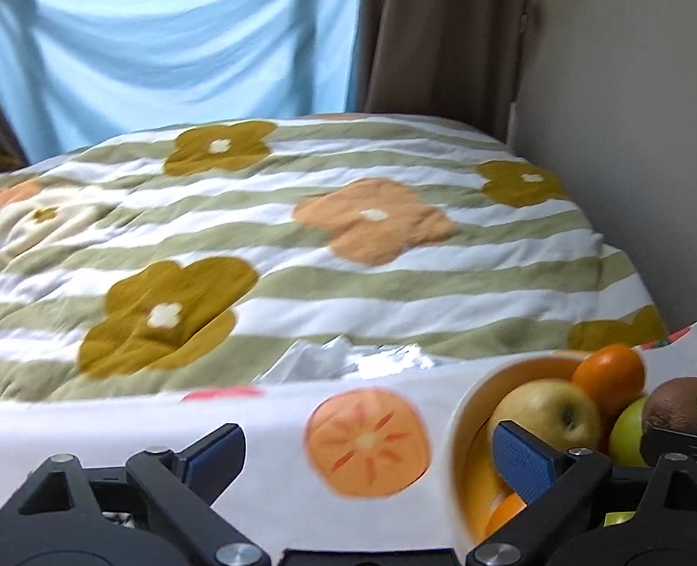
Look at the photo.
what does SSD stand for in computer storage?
Solid-state drive

From the camera, how far is the spot at pixel x=140, y=206? Answer in a sentence.
The spot at pixel x=140, y=206 lies at roughly 83.5 cm from the camera.

Which is closer to the camera if you compare the bowl at x=462, y=434 and the spot at pixel x=368, y=75? Answer in a sentence.
Depth-wise, of the bowl at x=462, y=434 and the spot at pixel x=368, y=75, the nearer is the bowl at x=462, y=434.

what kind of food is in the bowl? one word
Fruit

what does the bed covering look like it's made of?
It looks like soft, padded fabric.

Need to know how much deeper the striped floral quilt at x=259, y=251 is than the kiwi at x=682, y=410. Answer in a sentence.
Behind the kiwi at x=682, y=410, at a greater camera distance, sits the striped floral quilt at x=259, y=251, by 55.6 cm.

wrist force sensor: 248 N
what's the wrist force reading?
248 N

depth check: the white persimmon-print cloth at x=271, y=422 vs the yellow apple at x=547, y=410, which is farther
Answer in a sentence.
Comparing how far the white persimmon-print cloth at x=271, y=422 and the yellow apple at x=547, y=410 are from the camera, the farther is the white persimmon-print cloth.

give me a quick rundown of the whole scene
A bedroom seen past a pair of gripper fingers, with a bowl of fruit on a white printed cloth in the foreground. Behind it is a bed with a striped, flower-patterned quilt. At the back there's a light blue drape next to a dark curtain and a grey wall.

